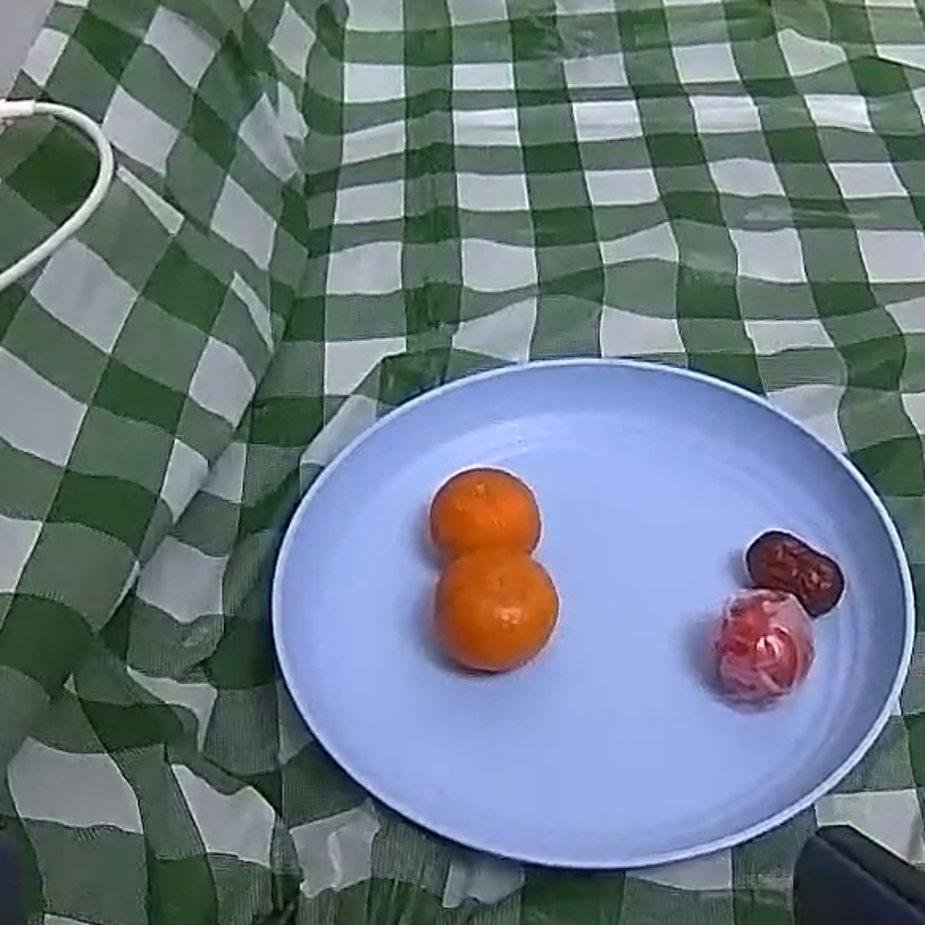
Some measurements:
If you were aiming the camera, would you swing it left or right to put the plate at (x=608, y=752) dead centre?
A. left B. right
B

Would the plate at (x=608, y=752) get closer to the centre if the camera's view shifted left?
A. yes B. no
B

